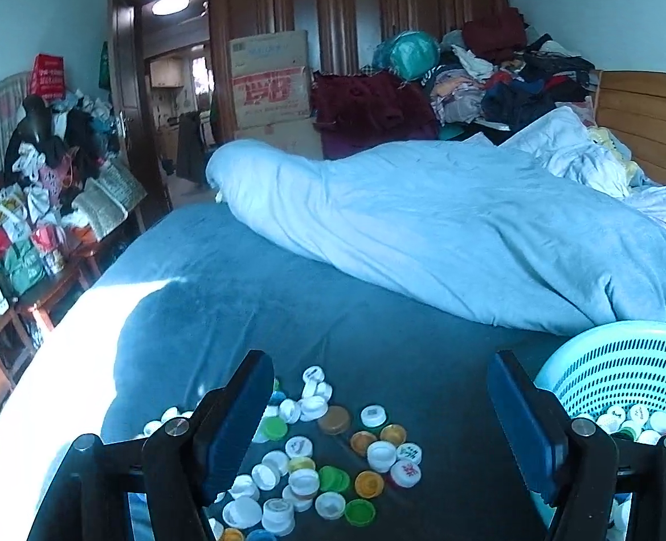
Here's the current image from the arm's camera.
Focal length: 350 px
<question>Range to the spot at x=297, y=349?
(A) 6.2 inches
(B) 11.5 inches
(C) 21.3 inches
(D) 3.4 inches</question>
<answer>C</answer>
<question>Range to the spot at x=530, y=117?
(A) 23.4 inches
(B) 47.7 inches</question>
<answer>B</answer>
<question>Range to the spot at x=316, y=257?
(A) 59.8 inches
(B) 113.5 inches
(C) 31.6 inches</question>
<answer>C</answer>
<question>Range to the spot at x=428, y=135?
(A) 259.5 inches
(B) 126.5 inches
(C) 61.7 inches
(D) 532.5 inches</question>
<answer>C</answer>
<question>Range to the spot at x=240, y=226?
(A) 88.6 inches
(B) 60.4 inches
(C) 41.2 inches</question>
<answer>C</answer>
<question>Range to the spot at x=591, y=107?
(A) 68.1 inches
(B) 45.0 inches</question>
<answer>B</answer>
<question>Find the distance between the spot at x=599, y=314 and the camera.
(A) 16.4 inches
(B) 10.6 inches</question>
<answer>A</answer>
